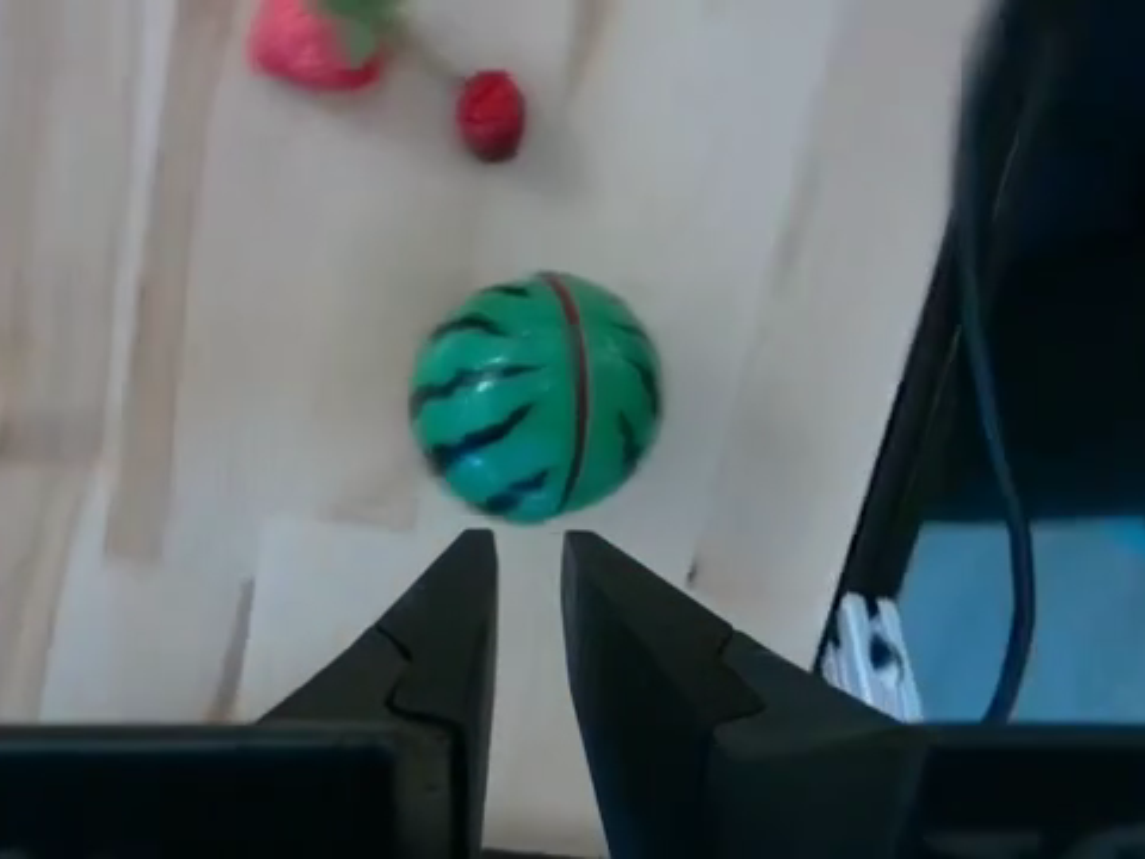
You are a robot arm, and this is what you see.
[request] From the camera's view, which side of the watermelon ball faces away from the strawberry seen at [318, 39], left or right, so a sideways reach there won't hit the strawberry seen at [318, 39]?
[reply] right
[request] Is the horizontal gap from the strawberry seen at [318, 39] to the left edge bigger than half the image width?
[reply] no
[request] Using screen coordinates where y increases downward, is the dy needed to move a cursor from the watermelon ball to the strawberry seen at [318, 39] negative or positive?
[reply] negative
